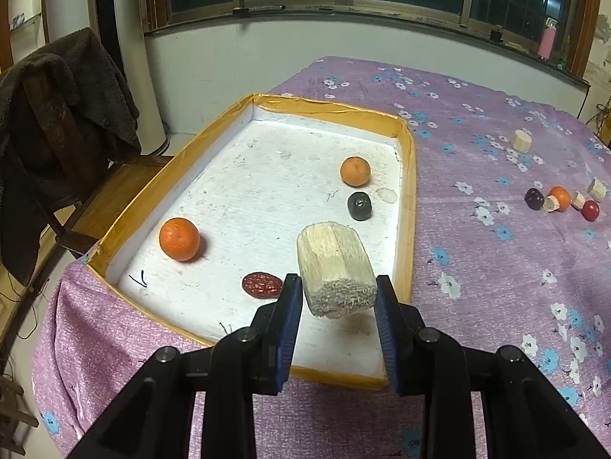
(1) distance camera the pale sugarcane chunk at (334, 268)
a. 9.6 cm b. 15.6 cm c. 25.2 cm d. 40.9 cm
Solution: a
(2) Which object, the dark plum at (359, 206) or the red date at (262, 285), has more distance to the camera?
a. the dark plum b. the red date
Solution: a
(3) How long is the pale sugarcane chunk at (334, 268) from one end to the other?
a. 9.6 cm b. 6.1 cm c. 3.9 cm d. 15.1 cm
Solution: c
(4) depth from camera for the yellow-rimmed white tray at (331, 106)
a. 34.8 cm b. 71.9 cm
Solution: a
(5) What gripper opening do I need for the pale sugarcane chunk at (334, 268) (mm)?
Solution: 27 mm.
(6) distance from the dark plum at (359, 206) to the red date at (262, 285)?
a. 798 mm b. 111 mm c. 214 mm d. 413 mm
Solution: b
